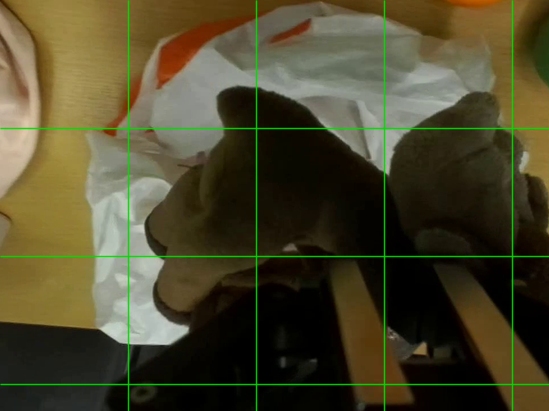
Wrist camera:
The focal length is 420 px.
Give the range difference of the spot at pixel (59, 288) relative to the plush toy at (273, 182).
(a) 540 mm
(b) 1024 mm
a

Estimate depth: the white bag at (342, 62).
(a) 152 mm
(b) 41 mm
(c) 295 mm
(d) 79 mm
c

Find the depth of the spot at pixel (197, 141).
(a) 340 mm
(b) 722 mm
a

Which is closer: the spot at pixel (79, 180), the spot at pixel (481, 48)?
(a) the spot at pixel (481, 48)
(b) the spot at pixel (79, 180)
a

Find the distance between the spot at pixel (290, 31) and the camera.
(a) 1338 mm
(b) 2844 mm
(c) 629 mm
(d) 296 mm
d

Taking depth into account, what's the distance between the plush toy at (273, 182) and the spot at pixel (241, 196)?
11 mm

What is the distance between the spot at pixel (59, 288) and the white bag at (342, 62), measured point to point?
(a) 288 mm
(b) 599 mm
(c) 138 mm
b

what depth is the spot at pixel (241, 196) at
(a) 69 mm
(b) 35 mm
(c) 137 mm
c

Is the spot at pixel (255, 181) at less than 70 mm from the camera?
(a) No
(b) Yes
a

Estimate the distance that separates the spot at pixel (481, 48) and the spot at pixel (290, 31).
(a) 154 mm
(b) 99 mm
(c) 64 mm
a

